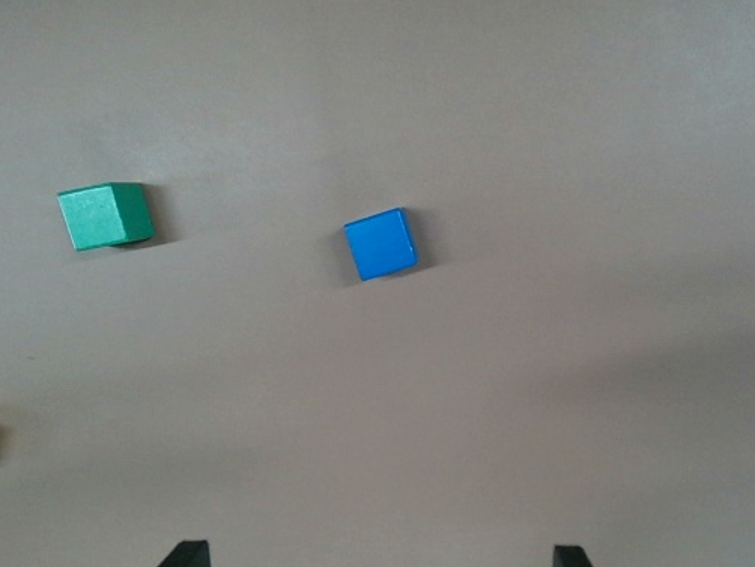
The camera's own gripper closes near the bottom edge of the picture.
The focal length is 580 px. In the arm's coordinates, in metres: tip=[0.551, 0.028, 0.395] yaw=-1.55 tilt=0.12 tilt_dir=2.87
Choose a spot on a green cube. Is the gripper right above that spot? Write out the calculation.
Green cube: pixel (107, 215)
Where the gripper would land: (425, 312)
Offset right in the image ≈ -0.266 m
Offset up in the image ≈ 0.094 m
Image right, in the arm's axes = (cos(yaw), sin(yaw)) = (cos(-1.55), sin(-1.55)) = (0.021, -1.000)
Image up, in the arm's axes = (-sin(yaw), cos(yaw)) = (1.000, 0.021)
Move = offset right × image right + offset up × image up = -0.266 × (0.021, -1.000) + 0.094 × (1.000, 0.021) = (0.088, 0.268) m
Target = tip + move = (0.551, 0.028) + (0.088, 0.268) = (0.639, 0.296) m
Distance to move = √(0.088² + 0.268²) = 0.282 m
Lined up (within 0.02 m)? 0.282 ≥ 0.02, so no
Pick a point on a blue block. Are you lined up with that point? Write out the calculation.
Blue block: pixel (381, 239)
Where the gripper would land: (425, 312)
Offset right in the image ≈ -0.036 m
Offset up in the image ≈ 0.071 m
Image right, in the arm's axes = (cos(yaw), sin(yaw)) = (cos(-1.55), sin(-1.55)) = (0.021, -1.000)
Image up, in the arm's axes = (-sin(yaw), cos(yaw)) = (1.000, 0.021)
Move = offset right × image right + offset up × image up = -0.036 × (0.021, -1.000) + 0.071 × (1.000, 0.021) = (0.070, 0.037) m
Target = tip + move = (0.551, 0.028) + (0.070, 0.037) = (0.621, 0.065) m
Distance to move = √(0.070² + 0.037²) = 0.079 m
Lined up (within 0.02 m)? 0.079 ≥ 0.02, so no
